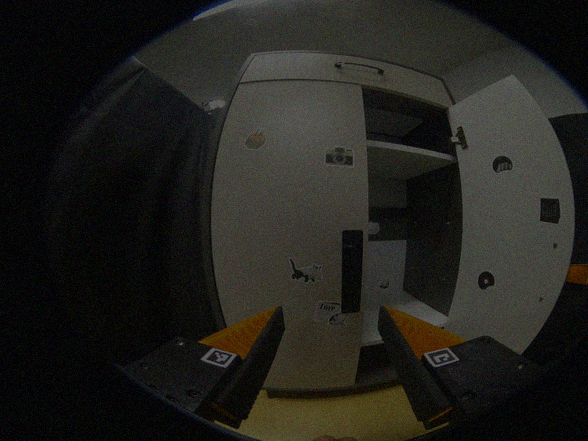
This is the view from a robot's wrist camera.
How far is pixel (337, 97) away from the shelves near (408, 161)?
About 0.238 m
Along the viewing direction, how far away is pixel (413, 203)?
About 0.537 m
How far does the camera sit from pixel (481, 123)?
About 0.203 m
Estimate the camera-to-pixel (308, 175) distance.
About 0.293 m
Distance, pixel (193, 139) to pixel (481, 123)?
About 1.188 m
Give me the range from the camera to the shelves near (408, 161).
About 0.384 m
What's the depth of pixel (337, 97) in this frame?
About 0.292 m
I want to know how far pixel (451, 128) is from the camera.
About 0.308 m
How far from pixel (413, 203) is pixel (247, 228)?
About 0.514 m
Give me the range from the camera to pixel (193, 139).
About 0.892 m
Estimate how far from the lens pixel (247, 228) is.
About 0.297 m
